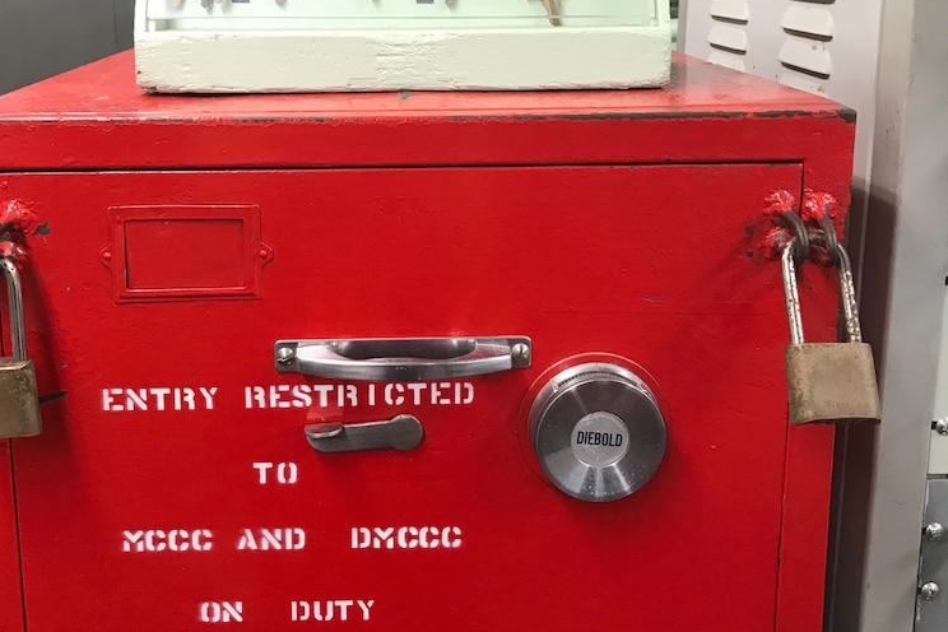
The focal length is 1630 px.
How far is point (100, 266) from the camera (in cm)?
85.4
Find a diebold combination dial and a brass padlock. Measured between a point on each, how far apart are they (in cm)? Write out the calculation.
Diebold combination dial: pixel (598, 431), depth ≈ 86.6 cm
Brass padlock: pixel (827, 363), depth ≈ 81.6 cm
Offset across the image ≈ 11.6 cm
Depth offset = 86.6 − 81.6 = 5.0 cm
Total distance = √(offset across the image² + depth offset²) = √(11.6² + 5.0²) = 12.6 cm
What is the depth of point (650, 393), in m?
0.866
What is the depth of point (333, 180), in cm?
85.3
